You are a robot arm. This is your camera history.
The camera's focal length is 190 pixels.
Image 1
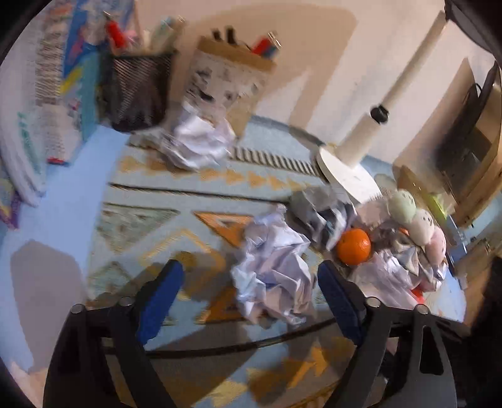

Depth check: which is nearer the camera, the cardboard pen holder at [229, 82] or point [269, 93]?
the cardboard pen holder at [229, 82]
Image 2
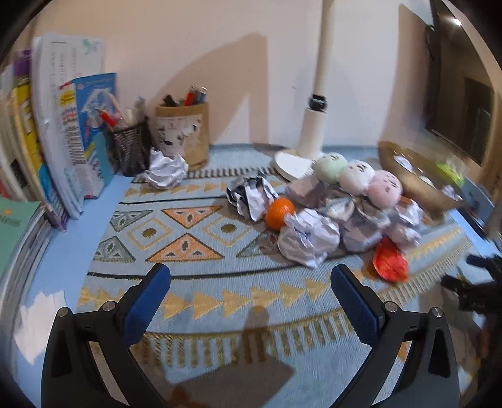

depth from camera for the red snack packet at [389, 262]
6.7 in
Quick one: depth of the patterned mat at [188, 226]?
9.1 in
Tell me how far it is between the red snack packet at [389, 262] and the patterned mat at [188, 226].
9.6 in
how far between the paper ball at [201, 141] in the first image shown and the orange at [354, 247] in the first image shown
6.6 in
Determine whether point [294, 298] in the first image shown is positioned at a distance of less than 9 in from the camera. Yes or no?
yes
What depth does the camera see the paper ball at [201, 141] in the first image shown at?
6.0 in
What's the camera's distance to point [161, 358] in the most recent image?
4.3 in
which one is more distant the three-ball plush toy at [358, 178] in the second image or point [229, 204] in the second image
point [229, 204] in the second image
